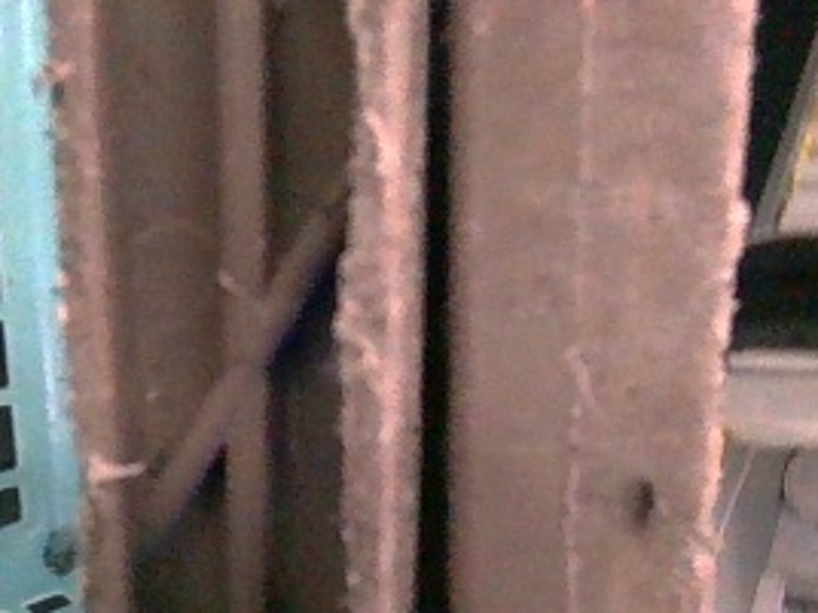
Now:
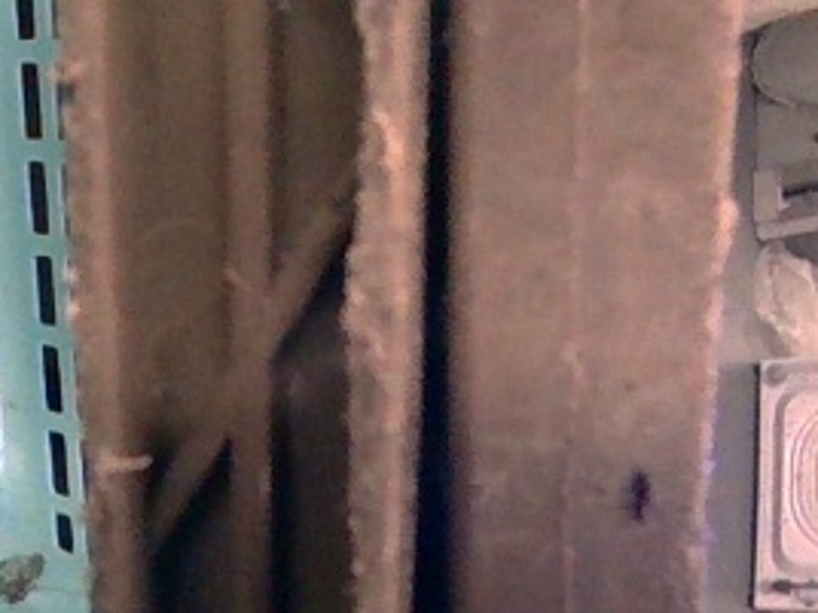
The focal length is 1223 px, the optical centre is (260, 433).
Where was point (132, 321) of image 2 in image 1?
moved
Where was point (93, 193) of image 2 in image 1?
moved
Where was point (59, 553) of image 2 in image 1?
out of view
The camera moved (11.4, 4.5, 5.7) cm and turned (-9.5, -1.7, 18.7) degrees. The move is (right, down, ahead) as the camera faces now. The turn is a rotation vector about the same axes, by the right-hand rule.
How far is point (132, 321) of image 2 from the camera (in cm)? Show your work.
Same point in image 1: it moved, so can't triangulate
Depth ≈ 7.2 cm
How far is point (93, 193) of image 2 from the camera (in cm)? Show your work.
Same point in image 1: it moved, so can't triangulate
Depth ≈ 6.9 cm
